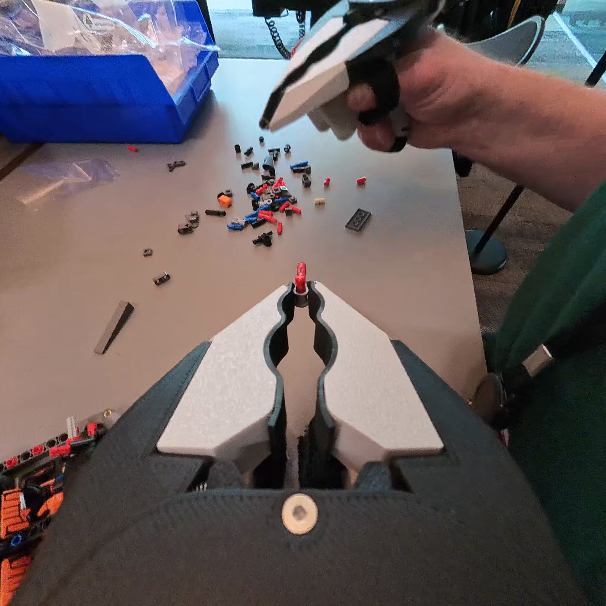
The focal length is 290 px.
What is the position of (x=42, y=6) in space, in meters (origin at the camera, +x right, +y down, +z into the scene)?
(-0.289, -0.327, 0.335)

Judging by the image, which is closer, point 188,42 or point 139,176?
point 139,176

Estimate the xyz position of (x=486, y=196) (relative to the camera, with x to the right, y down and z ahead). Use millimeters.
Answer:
(945, -538, 1504)

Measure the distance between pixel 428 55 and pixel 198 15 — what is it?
1.391 feet

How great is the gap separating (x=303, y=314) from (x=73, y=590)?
220 millimetres

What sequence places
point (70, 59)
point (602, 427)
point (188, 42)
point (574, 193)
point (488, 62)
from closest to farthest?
point (602, 427)
point (488, 62)
point (574, 193)
point (70, 59)
point (188, 42)

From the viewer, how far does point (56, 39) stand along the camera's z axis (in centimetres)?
34.5

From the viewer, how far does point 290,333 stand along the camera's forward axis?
0.244m

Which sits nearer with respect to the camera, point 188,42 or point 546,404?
point 546,404

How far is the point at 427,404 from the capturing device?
0.072 meters

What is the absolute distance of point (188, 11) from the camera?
455mm

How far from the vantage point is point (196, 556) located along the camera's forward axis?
42 mm

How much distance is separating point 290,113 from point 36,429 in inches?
11.66

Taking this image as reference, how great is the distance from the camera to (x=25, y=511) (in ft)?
0.486

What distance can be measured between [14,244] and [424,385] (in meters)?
0.431

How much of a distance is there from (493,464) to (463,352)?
19.3 cm

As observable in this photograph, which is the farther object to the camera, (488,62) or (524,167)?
(524,167)

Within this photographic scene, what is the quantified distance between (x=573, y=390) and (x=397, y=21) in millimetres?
249

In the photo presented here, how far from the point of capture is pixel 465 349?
230 mm

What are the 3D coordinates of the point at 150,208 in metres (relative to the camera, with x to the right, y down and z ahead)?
(-0.180, -0.109, 0.344)

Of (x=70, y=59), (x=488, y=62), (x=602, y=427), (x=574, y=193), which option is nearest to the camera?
(x=602, y=427)

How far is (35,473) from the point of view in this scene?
0.589 ft

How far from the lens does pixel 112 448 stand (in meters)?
0.062
